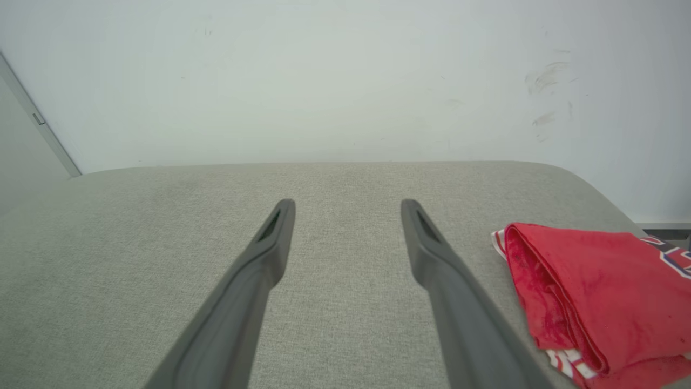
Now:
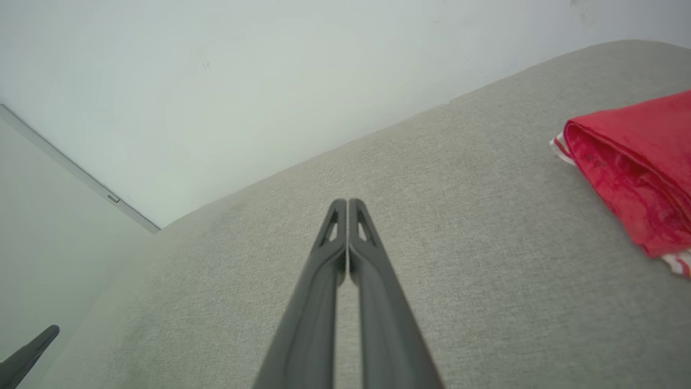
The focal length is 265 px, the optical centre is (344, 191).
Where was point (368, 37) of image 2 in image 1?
[372, 78]
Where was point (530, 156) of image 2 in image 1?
[473, 238]
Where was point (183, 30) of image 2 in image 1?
out of view
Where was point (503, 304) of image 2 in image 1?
[424, 356]
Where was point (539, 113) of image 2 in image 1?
[487, 204]
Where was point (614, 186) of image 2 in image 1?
[529, 285]
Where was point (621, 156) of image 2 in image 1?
[539, 265]
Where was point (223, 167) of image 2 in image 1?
[182, 134]
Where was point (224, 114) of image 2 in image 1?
[206, 85]
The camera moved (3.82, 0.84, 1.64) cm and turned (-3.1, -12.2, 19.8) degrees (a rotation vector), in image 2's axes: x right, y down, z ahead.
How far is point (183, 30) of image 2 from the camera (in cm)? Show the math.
Match in image 1: out of view, so can't triangulate
Depth ≈ 57.5 cm
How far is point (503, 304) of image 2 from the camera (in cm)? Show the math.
Match in image 1: (424, 356)
Lens distortion: small
Without the rotation = (424, 356) rotated by (3.1, 12.2, -19.8) degrees = (542, 305)
Parallax in x = 542 - 503 = 39 px
Pixels from centre = 542 - 344 = 198 px
Depth = (focal length · move right - pixels from centre · move ahead) / parallax = (265 · 3.82 - 198 · 1.64) / 39 = (1012.3 - 324.72) / 39 = 687.58 / 39 = 17.6 cm
